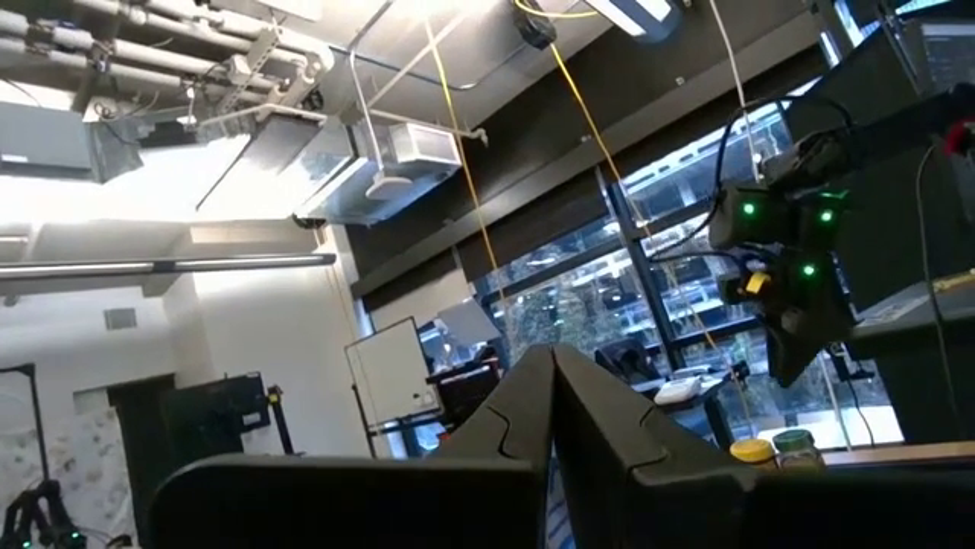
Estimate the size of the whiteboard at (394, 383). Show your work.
Actual size ≈ 78.7 cm
Endpoints: (377, 331), (405, 415)
Apparent size = sqrt((405 - 377)^2 + (415 - 331)^2) = 89 px
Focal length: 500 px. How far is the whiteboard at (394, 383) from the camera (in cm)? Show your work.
Depth = focal length * actual size / apparent size = 500 * 78.7 / 89 = 442.1 cm
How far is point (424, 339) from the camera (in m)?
4.379
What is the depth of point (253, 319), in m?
4.279
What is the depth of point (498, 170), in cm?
394.1
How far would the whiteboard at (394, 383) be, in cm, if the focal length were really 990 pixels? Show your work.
Depth = focal length * actual size / apparent size = 990 * 78.7 / 89 = 875.4 cm
